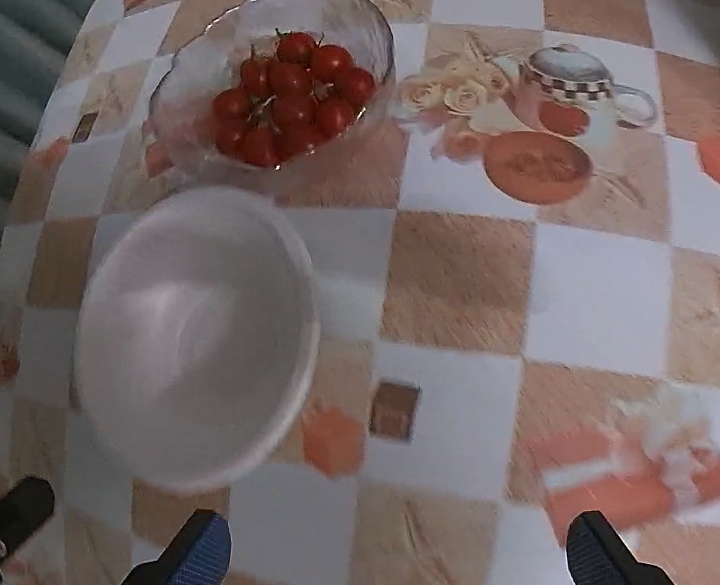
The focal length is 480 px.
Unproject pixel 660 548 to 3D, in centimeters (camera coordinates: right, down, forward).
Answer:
(12.4, 10.1, 14.8)

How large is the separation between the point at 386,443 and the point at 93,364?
5.36 inches

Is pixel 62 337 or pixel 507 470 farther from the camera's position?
pixel 62 337

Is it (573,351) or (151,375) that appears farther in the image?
(151,375)

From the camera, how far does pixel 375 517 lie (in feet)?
0.600

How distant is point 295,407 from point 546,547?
0.115 metres

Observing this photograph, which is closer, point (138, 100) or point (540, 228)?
point (540, 228)

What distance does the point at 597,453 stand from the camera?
0.544 feet

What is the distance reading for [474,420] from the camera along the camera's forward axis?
7.17 inches

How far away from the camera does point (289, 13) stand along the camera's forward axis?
0.719 feet

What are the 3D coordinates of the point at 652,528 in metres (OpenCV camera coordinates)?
(0.120, 0.092, 0.151)

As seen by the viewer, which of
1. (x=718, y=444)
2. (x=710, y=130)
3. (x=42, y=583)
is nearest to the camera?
(x=718, y=444)

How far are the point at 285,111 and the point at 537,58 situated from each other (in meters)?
0.127

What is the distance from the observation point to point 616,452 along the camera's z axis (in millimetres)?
164

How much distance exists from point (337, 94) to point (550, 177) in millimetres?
104

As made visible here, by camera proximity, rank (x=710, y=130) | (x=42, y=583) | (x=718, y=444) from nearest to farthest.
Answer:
(x=718, y=444), (x=710, y=130), (x=42, y=583)

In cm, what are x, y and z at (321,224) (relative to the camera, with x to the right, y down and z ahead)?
(-1.8, -3.2, 22.0)

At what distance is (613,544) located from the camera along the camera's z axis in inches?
3.01

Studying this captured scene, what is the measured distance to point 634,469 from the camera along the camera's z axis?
160 millimetres

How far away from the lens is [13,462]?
24.6 cm

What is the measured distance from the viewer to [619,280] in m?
0.179

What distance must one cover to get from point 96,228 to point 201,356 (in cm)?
11.9

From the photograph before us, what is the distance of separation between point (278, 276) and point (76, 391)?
0.500 feet
